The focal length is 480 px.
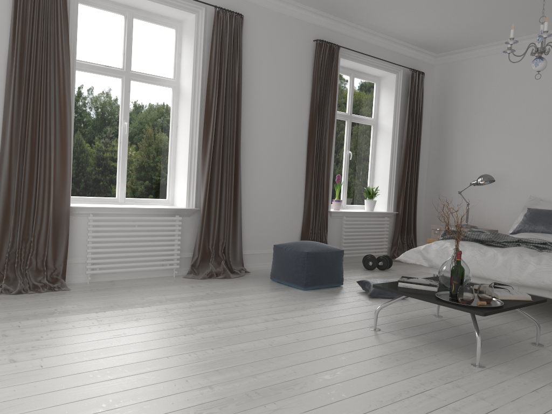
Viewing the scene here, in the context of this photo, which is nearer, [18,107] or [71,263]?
[18,107]

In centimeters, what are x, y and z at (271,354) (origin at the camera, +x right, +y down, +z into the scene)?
(-2, 84, 270)

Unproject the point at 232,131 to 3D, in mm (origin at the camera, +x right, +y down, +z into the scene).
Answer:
(-445, -777, 4907)

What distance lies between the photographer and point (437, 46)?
6.69 meters

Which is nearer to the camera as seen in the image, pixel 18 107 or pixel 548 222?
pixel 18 107

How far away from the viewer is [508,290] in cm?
318

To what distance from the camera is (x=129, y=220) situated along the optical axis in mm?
4464

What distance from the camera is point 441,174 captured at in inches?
277

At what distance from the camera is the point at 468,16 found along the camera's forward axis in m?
5.50

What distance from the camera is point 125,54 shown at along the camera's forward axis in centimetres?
466

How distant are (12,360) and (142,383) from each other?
0.72 metres

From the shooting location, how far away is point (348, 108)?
6602mm

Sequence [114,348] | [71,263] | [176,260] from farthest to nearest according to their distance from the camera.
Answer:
[176,260] > [71,263] > [114,348]

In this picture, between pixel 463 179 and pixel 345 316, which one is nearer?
pixel 345 316

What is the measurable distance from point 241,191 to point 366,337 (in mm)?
2520

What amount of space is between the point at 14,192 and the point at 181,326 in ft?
5.94

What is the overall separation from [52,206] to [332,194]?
12.2 feet

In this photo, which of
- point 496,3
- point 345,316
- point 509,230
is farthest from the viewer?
point 509,230

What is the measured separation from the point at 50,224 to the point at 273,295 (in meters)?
1.94

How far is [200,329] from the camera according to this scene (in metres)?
3.10

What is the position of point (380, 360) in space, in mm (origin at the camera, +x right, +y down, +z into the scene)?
(593, 872, 2717)

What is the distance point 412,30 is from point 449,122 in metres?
1.55

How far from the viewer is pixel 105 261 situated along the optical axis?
4.24m
